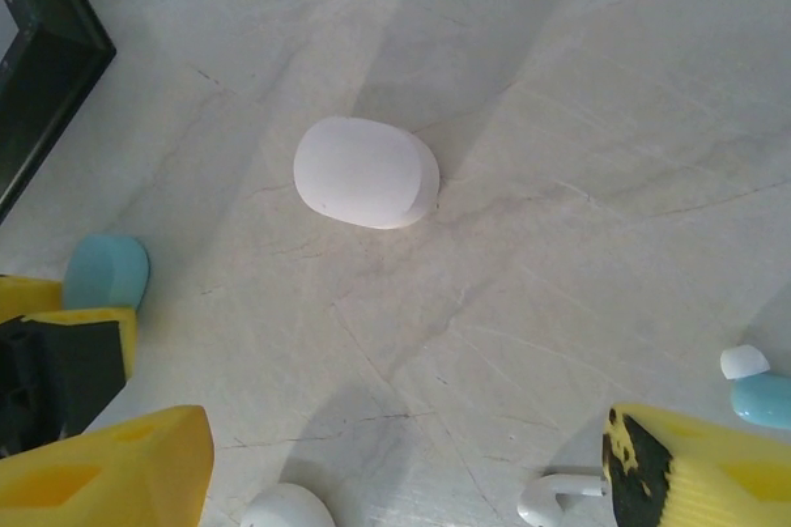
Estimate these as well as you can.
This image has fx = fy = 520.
Q: Which side should I shove the white stemmed earbud near (549,497) from, right or left, so it slides out of the frame across the more distant side edge?
A: Right.
Q: If a sideways scanning beam hits the white stemmed earbud near (549,497) after the blue earbud near (774,400), is it travelling toward the right or left?
A: Left.
Q: A hand reaching in from which edge of the photo is less likely to knock the blue earbud near (774,400), right or left?
A: Left.
